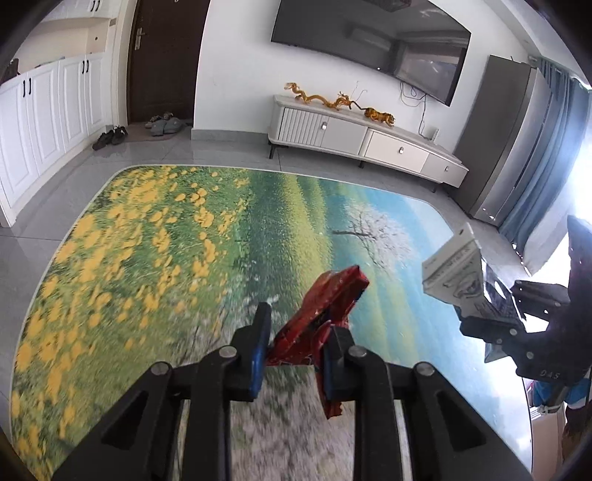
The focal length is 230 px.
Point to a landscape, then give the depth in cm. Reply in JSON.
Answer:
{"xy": [184, 241], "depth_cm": 20.6}

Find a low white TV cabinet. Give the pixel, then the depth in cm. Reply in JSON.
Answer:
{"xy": [363, 140], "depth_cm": 138.8}

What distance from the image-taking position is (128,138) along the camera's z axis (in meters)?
1.442

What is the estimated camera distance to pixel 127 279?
162 millimetres

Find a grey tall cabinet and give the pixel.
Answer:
[510,147]

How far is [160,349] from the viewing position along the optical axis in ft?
0.433

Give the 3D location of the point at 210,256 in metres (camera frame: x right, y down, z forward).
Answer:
(-0.076, 0.006, 0.200)

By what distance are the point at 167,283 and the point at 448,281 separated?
0.213 metres

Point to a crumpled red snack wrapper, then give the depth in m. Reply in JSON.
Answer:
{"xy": [333, 296], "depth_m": 0.095}

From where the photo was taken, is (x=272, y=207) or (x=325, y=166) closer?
(x=272, y=207)

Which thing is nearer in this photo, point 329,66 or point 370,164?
point 329,66

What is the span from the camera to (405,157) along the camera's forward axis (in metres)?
1.492

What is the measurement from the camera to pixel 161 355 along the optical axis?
129 mm

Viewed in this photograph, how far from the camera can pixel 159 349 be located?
0.132 m

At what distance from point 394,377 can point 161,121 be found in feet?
7.255

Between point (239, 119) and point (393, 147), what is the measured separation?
45.15 inches

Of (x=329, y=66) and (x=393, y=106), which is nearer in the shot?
(x=329, y=66)

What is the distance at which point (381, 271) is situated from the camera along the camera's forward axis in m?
0.230

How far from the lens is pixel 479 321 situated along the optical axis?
12.5 centimetres

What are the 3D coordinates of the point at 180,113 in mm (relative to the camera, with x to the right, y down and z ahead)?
(-1120, -1354, 1756)

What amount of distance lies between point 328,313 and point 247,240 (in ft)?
0.473
